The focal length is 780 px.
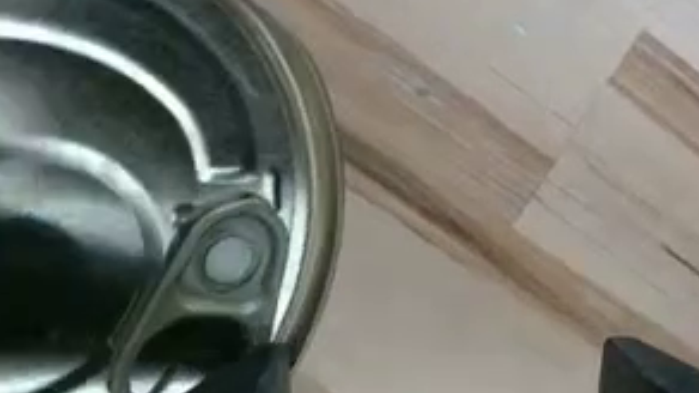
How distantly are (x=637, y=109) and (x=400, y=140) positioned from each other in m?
0.045

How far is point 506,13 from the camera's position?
5.55 inches

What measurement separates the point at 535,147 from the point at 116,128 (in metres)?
0.074

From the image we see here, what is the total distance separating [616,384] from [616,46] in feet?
0.221

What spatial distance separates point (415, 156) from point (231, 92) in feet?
0.114

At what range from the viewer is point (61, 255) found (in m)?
0.137

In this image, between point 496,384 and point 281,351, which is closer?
point 281,351

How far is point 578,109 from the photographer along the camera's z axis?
5.65 inches

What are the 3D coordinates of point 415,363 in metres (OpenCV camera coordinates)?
(0.013, 0.032, 0.146)

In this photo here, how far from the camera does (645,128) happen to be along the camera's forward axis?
14.5cm

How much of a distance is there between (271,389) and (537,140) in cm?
7.6

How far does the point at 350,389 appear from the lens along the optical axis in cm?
14.6

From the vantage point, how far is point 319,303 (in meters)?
0.140

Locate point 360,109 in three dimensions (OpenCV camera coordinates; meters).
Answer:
(0.002, -0.015, 0.141)

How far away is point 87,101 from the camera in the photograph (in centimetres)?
13.4

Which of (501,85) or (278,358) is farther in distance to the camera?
(501,85)

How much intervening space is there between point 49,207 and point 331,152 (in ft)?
0.162

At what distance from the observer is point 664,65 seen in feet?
0.472

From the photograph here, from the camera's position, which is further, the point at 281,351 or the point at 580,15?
the point at 580,15

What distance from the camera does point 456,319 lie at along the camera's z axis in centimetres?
14.6

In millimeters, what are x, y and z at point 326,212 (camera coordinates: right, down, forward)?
(-4, 3, 136)
